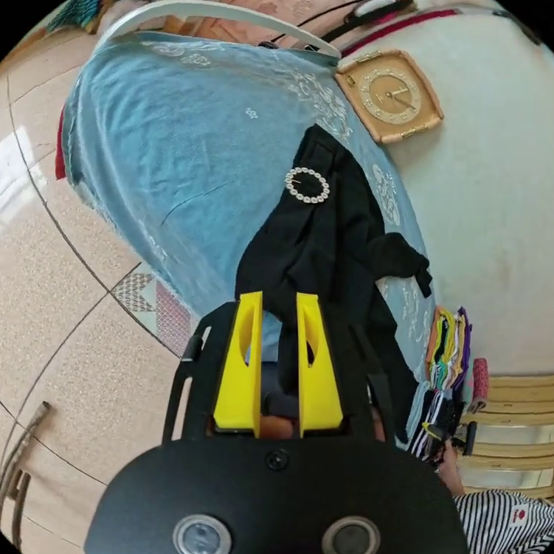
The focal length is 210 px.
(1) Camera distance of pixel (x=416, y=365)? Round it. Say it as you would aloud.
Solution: eighty-five centimetres
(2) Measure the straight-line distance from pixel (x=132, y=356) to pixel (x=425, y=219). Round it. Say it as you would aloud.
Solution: one hundred fifty-nine centimetres
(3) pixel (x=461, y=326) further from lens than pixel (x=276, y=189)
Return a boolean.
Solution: true
